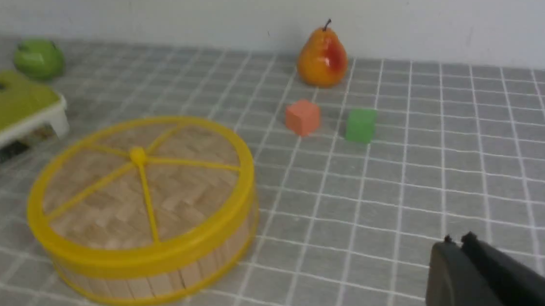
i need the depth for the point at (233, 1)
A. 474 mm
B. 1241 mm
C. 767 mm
C
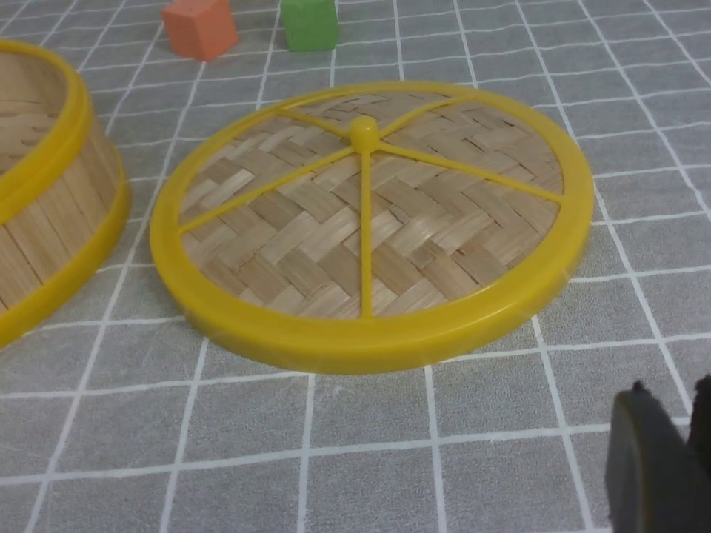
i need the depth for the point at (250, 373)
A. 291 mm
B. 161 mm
A
